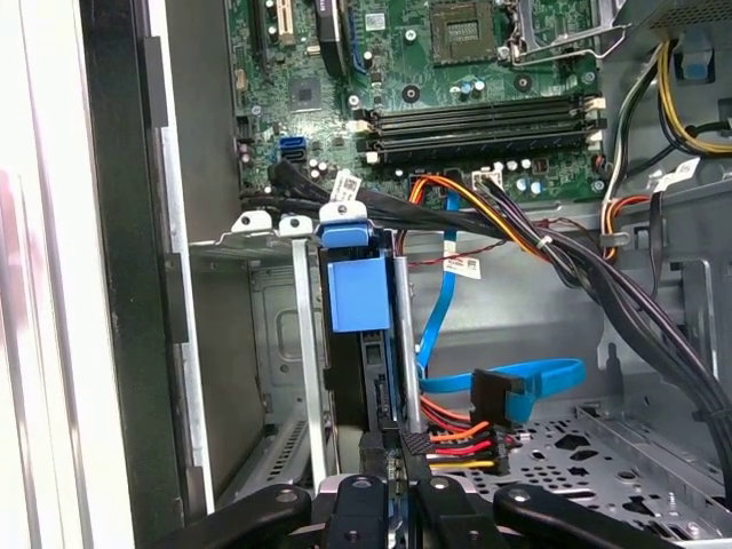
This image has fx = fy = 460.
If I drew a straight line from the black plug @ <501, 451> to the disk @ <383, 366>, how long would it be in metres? 0.057 m
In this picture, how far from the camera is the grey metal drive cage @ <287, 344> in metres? 0.323 m
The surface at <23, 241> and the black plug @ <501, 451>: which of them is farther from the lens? The surface at <23, 241>
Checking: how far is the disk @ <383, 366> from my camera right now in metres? 0.173 m
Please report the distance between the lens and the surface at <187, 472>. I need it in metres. 0.160 m
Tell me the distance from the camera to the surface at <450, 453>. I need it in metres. 0.170 m
